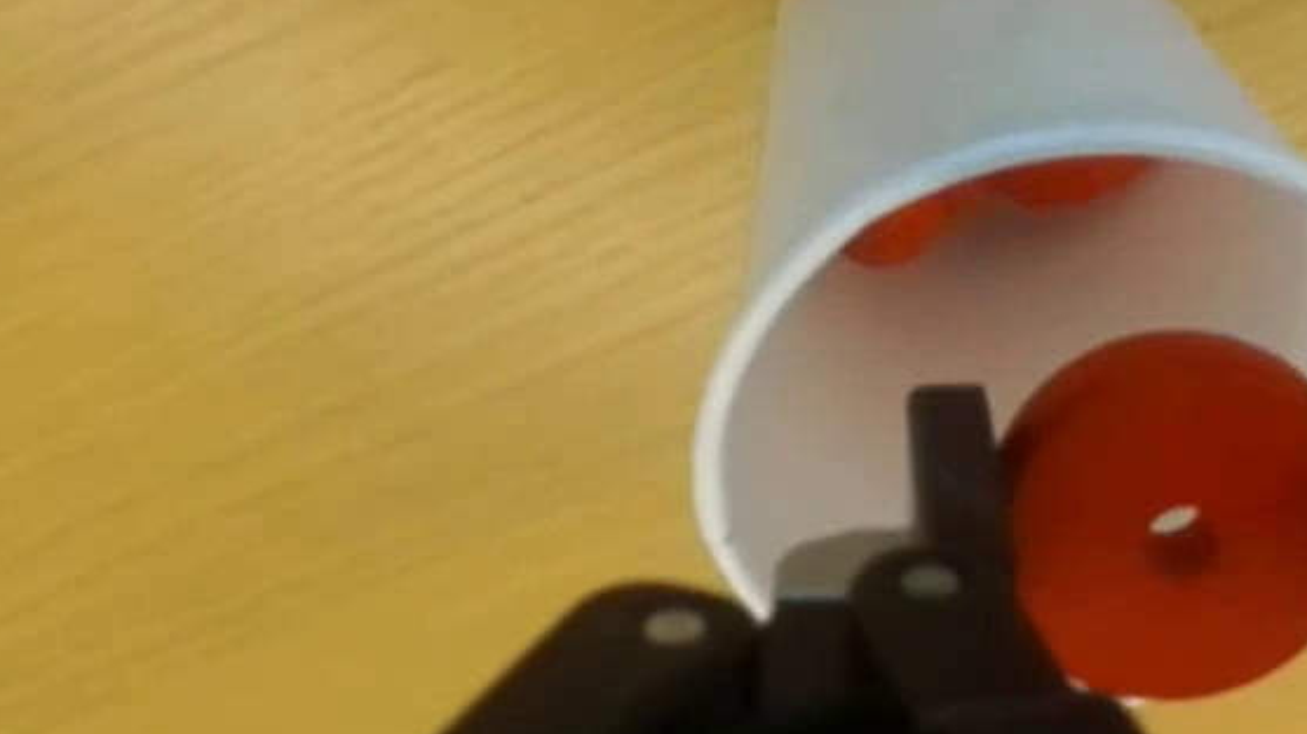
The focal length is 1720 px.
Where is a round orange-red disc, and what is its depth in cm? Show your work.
Pixel: (1181, 446)
Opposite edges: (1168, 334), (1206, 693)
Apparent size = √((1206 − 1168)² + (693 − 334)²) = 361 px
Physical size ≈ 3.6 cm
Distance from the camera = focal length × physical size ÷ apparent size = 1720 × 3.6 ÷ 361 = 17.2 cm
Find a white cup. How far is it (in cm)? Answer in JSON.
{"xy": [984, 52], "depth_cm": 18.9}
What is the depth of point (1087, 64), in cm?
18.3
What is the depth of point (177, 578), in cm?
34.2
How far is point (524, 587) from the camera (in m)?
0.351
